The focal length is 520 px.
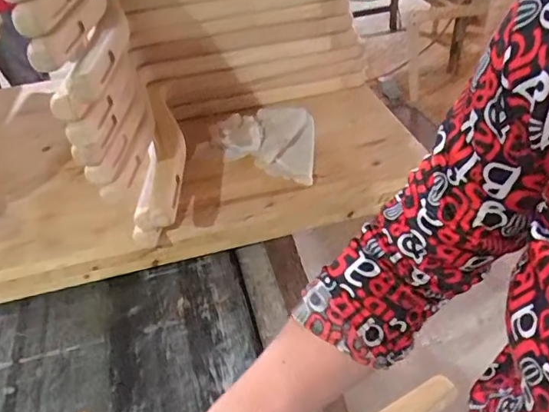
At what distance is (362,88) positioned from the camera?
1.099m

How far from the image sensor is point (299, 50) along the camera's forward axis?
102.3 centimetres

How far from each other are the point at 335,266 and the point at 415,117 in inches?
91.55

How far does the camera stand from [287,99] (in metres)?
1.071

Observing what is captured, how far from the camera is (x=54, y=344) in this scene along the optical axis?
73.9 centimetres

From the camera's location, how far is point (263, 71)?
1.030 meters

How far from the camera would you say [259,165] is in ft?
2.944

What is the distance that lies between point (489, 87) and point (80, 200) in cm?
71.7

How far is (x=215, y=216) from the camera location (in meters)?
0.817

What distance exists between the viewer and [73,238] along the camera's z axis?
789 millimetres

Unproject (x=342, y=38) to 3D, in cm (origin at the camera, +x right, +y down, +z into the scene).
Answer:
(13.4, -33.1, 103.6)

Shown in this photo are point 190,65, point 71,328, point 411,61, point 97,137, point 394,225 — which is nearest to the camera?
point 394,225

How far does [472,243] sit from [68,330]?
61.3 cm

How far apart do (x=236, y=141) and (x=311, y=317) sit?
0.587 metres

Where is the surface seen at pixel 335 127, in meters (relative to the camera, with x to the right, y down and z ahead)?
(0.118, -0.151, 1.014)

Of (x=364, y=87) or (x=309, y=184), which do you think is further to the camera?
(x=364, y=87)

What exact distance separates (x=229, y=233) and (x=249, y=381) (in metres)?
0.421

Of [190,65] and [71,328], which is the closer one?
[71,328]

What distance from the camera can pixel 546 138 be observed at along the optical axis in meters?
0.244

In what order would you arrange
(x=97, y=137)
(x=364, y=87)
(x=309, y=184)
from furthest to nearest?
(x=364, y=87), (x=309, y=184), (x=97, y=137)

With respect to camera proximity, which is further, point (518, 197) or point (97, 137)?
point (97, 137)

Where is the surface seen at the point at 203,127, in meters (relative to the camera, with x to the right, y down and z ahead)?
(-0.144, -0.161, 1.077)

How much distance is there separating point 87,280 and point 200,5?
499 millimetres
